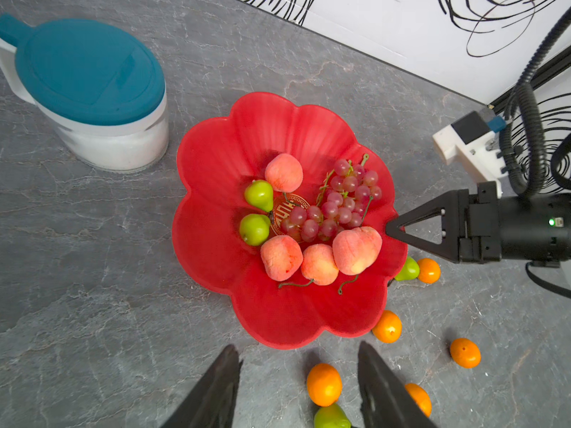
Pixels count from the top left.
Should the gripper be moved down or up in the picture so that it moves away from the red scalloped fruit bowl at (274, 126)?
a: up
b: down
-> b
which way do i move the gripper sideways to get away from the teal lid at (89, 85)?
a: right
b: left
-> a
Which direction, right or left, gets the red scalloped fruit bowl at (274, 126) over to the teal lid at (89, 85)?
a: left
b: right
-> a
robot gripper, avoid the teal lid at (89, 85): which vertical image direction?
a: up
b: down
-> b
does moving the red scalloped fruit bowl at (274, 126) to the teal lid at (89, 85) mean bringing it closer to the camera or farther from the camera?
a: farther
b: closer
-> b
